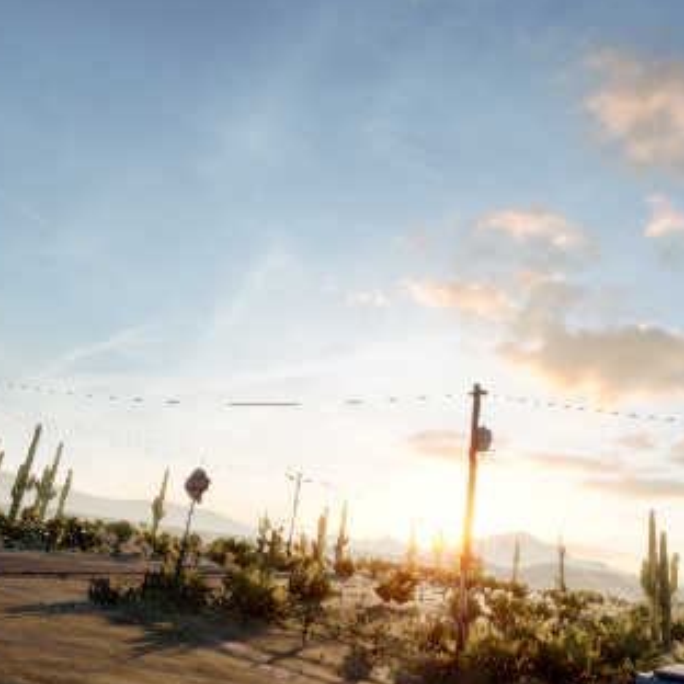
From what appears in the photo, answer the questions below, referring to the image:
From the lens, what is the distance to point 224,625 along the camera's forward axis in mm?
23371

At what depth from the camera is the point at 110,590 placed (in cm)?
2288

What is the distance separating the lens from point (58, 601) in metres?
21.8

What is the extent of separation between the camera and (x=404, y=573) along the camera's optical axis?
7951 cm

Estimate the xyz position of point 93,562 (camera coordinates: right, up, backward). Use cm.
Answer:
(-1381, -1200, -3957)

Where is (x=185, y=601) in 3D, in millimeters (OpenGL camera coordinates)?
(-5384, -8710, -24593)

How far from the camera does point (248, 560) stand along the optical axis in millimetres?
53788

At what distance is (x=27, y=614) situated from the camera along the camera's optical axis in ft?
60.8

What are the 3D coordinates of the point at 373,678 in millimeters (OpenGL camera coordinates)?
(744, -8478, -18837)

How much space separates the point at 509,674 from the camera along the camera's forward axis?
20502mm

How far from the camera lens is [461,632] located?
20752 millimetres

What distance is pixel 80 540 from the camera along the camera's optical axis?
155 ft
